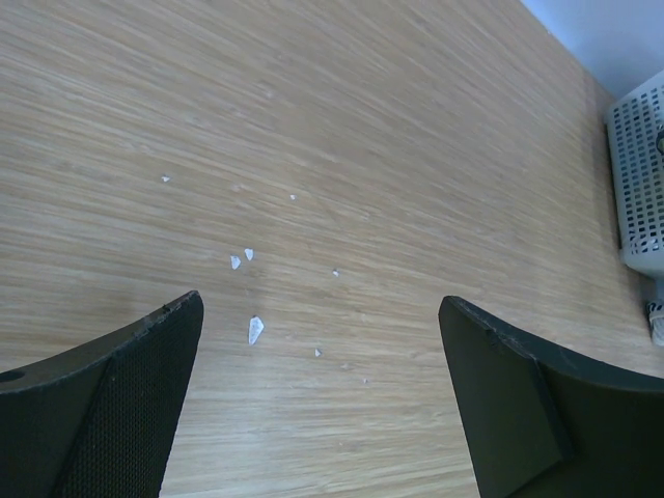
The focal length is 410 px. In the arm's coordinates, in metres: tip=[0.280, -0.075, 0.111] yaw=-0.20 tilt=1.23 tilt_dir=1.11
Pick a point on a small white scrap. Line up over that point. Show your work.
Small white scrap: pixel (256, 326)
Spot straight below the gripper: (219, 321)
Gap right in the image: about 0.023 m
Gap up in the image: about -0.002 m
Image right, in the arm's axes = (cos(yaw), sin(yaw)) = (cos(-0.20), sin(-0.20)) = (0.980, -0.199)
Image up, in the arm's axes = (-sin(yaw), cos(yaw)) = (0.199, 0.980)
Move = gap right * image right + gap up * image up = 0.023 * (0.980, -0.199) + (-0.002) * (0.199, 0.980) = (0.022, -0.007) m
New position = tip + move = (0.280, -0.075) + (0.022, -0.007) = (0.302, -0.082) m
Length of the move = sqrt(0.022^2 + (-0.007)^2) = 0.023 m
Already lined up (within 0.02 m)? 0.023 >= 0.02, so no
